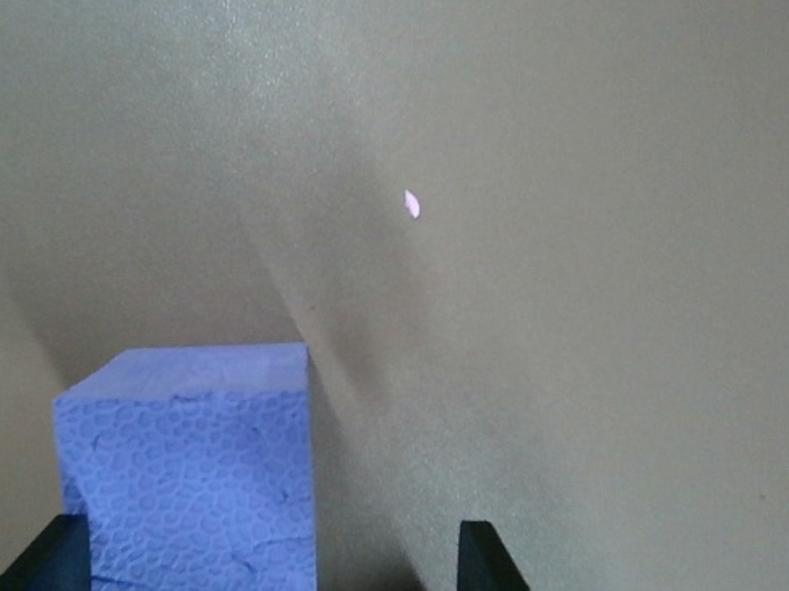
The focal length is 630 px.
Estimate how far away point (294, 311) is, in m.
0.202
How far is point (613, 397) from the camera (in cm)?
20.6
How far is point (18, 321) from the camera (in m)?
0.202
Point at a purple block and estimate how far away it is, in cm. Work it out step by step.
Location: (185, 441)
Opposite edges: (64, 498), (311, 488)
Span in the image = √((311 − 64)² + (498 − 488)²) = 247 px
Actual span ≈ 5.8 cm
Distance from the camera = focal length × actual span / span in the image = 630 × 5.8 / 247 = 14.8 cm
